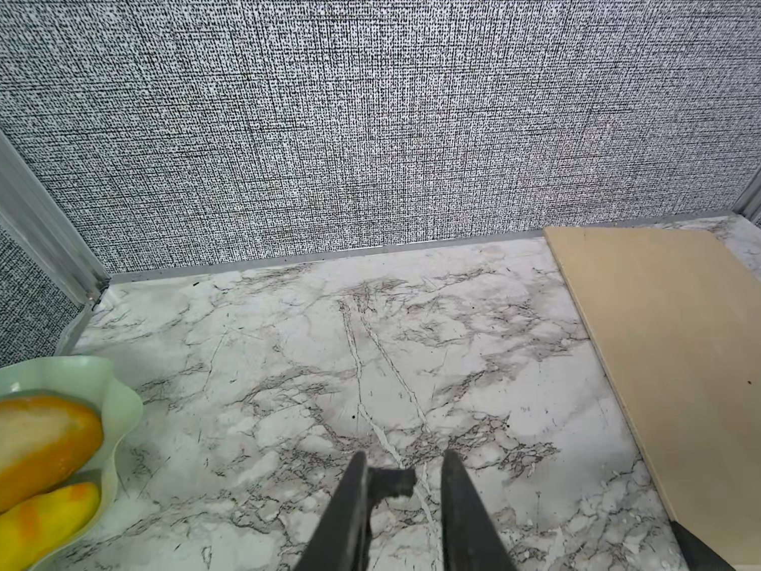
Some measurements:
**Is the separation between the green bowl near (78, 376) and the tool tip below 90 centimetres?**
Yes

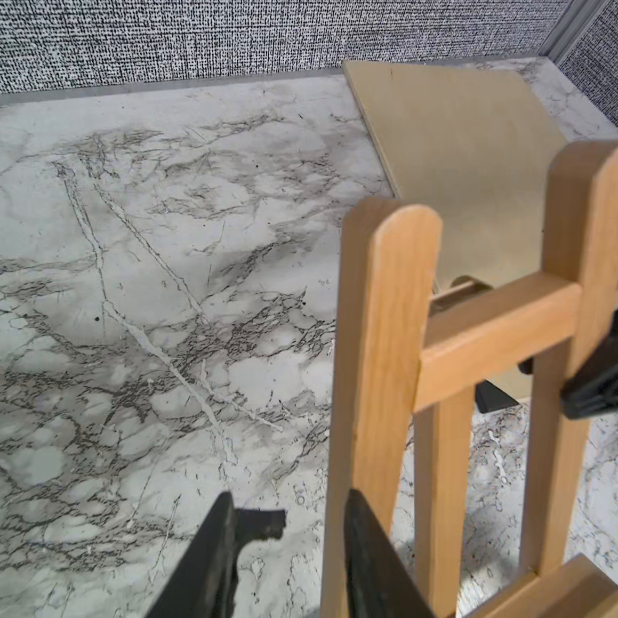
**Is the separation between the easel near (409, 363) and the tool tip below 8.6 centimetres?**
Yes

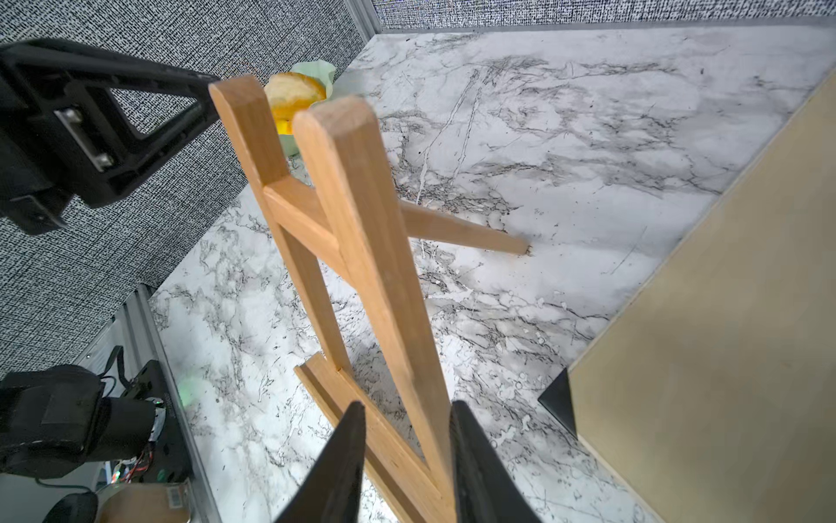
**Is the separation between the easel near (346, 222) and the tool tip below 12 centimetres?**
Yes

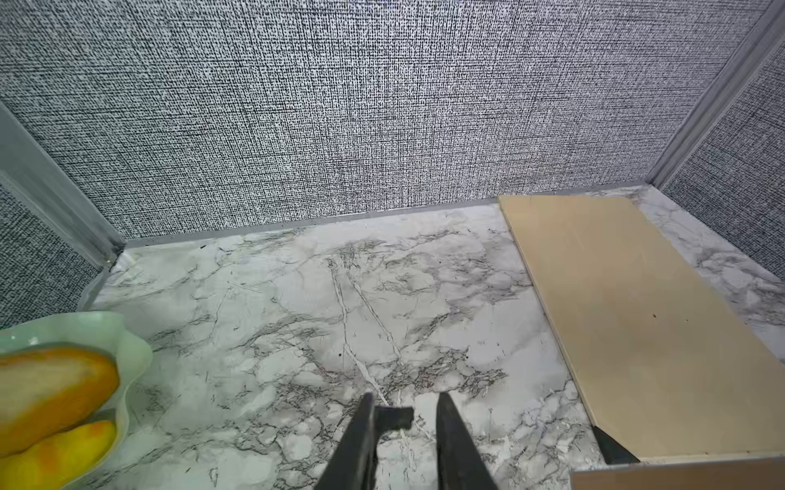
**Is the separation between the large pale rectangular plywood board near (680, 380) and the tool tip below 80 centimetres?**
Yes

